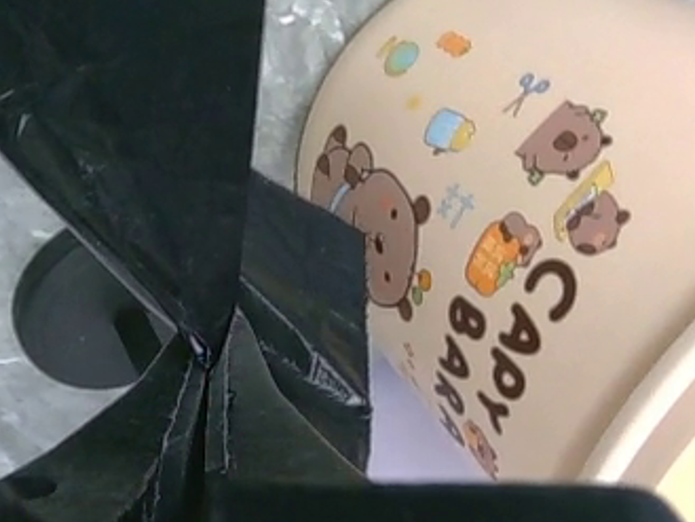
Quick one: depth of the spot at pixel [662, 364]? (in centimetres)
24.7 centimetres
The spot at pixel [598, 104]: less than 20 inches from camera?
yes
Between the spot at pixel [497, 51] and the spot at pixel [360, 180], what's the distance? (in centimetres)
7.8 centimetres
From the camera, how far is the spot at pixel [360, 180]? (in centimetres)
36.7 centimetres
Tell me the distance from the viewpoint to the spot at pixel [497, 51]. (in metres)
0.338 metres
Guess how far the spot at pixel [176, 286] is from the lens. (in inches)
4.1 inches
